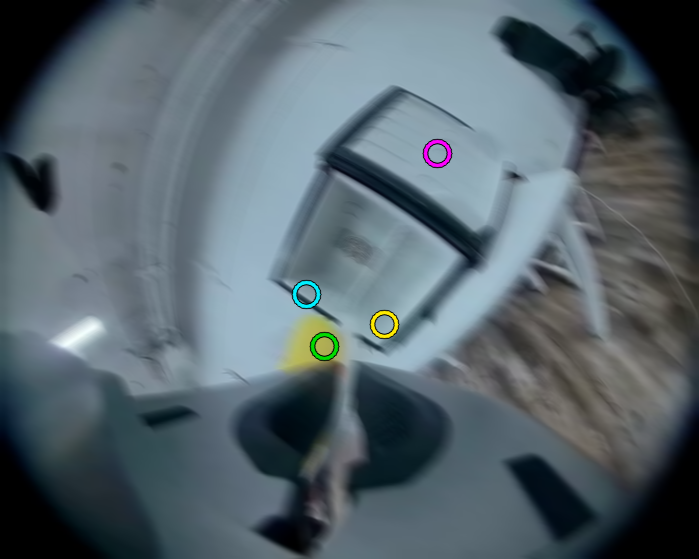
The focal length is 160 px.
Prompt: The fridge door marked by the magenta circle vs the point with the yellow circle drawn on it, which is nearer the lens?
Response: The fridge door marked by the magenta circle.

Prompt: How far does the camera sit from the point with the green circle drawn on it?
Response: 13.8 cm.

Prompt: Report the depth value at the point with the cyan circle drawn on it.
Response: 53.1 cm.

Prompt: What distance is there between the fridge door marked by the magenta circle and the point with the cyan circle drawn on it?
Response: 56.1 cm.

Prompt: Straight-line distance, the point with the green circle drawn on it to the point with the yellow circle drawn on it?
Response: 49.2 cm.

